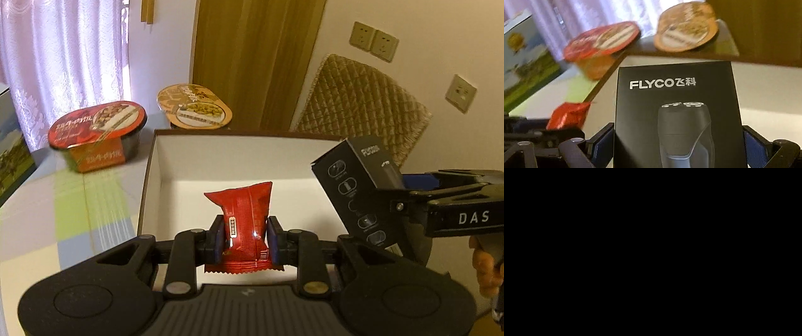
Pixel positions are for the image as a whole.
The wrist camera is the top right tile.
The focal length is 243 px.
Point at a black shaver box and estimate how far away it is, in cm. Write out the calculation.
Position in the image: (679, 128)
Endpoints: (615, 131), (741, 128)
Size in pixels = √((741 − 615)² + (131 − 128)²) = 126 px
Actual size ≈ 6.6 cm
Distance from the camera = focal length × actual size / size in pixels = 243 × 6.6 / 126 = 12.7 cm
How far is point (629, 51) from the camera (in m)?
0.424
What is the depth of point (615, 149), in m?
0.118
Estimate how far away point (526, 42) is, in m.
0.540
